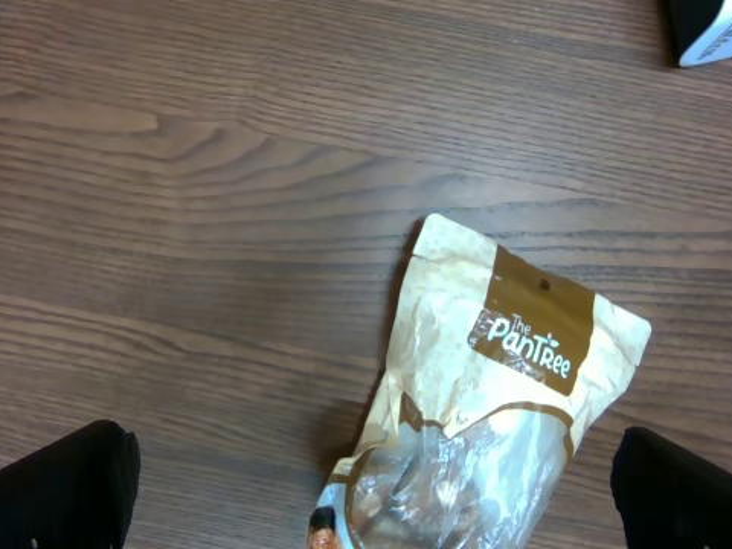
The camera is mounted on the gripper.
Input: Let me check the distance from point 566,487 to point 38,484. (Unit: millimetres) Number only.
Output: 300
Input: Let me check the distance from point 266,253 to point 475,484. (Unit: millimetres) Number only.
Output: 175
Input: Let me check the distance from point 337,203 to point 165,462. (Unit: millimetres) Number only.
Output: 188
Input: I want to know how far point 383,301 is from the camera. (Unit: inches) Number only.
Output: 11.7
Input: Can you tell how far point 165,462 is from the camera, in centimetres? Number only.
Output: 29.7
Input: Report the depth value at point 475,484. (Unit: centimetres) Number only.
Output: 26.5
